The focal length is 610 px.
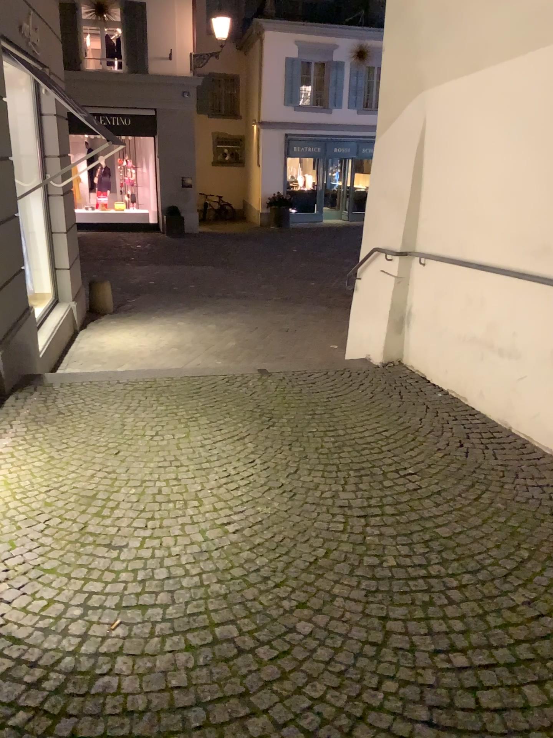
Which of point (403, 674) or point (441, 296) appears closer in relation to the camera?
point (403, 674)

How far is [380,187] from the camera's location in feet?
16.0

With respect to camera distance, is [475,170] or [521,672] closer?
[521,672]

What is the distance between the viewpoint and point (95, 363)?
460 centimetres

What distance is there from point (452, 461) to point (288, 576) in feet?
4.19

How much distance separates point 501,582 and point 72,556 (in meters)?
1.50

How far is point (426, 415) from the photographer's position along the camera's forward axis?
12.0 feet

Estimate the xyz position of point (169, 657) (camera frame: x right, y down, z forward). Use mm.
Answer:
(-296, 833, 1712)

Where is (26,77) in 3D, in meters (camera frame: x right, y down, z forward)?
(-1.87, -2.12, 4.57)

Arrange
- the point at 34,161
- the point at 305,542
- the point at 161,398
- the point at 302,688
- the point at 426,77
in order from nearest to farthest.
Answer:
the point at 302,688
the point at 305,542
the point at 161,398
the point at 426,77
the point at 34,161

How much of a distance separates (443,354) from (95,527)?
2.62 metres

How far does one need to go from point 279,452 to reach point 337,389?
114cm

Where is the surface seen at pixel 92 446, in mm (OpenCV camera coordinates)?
(-948, 444, 3152)

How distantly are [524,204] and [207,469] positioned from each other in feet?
6.95

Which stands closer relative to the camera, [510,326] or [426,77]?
[510,326]

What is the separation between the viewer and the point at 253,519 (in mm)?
2490

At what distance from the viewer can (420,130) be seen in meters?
4.31

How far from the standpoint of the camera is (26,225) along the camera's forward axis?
15.2 feet

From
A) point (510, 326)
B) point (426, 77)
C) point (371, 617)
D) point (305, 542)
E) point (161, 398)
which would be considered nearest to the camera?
point (371, 617)

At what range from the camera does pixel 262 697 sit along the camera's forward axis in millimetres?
1588

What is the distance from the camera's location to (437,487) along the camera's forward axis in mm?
2775

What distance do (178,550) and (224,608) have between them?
1.24 ft

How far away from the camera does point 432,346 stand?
426 centimetres
